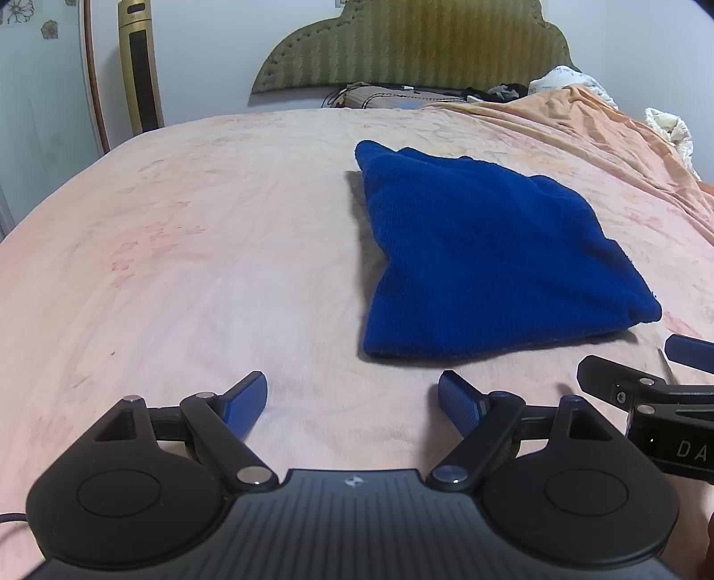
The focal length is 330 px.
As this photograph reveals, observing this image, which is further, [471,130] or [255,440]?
[471,130]

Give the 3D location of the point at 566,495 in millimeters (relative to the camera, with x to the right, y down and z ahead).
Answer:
(41, 38, 45)

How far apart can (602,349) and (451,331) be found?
0.367 feet

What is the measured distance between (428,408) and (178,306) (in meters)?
0.161

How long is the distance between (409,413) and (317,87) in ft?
4.961

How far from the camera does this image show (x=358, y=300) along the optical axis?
20.1 centimetres

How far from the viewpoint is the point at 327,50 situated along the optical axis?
3.750ft

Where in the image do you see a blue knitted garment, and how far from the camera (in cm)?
(482,259), 18.9 cm

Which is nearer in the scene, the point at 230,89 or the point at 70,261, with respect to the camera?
the point at 70,261

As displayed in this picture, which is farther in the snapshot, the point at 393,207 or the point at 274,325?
the point at 393,207

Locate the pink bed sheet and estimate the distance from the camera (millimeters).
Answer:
(201, 268), 223 millimeters

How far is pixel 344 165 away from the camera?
0.371 metres

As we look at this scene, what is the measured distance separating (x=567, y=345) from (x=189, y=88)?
1559 millimetres

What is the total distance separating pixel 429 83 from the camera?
1356 millimetres

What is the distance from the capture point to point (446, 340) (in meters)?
0.158

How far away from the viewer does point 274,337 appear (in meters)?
0.178

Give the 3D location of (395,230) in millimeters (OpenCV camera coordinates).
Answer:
(24, -39, 193)

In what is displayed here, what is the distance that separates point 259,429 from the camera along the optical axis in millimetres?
136

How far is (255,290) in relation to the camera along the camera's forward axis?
0.677 ft
